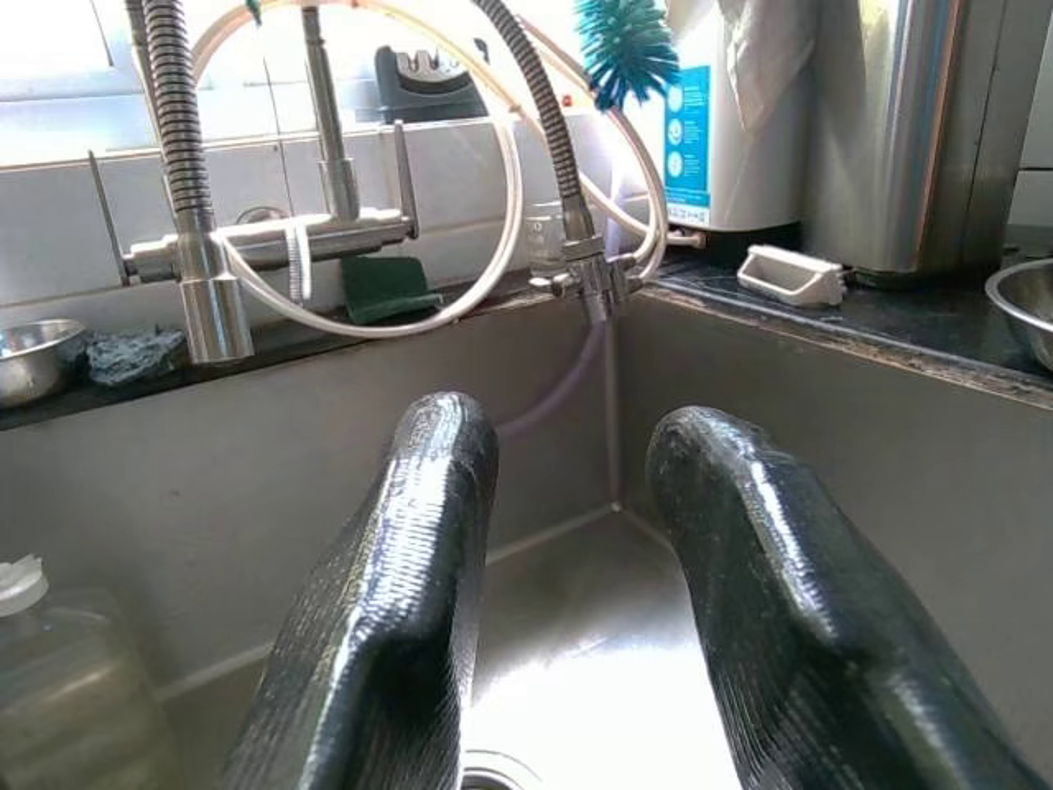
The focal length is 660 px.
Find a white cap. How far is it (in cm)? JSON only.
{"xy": [23, 583], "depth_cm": 33.9}
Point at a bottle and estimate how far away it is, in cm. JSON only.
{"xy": [83, 720], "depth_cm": 37.6}
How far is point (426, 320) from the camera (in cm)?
47.5
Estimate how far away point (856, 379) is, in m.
0.371
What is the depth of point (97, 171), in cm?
39.9
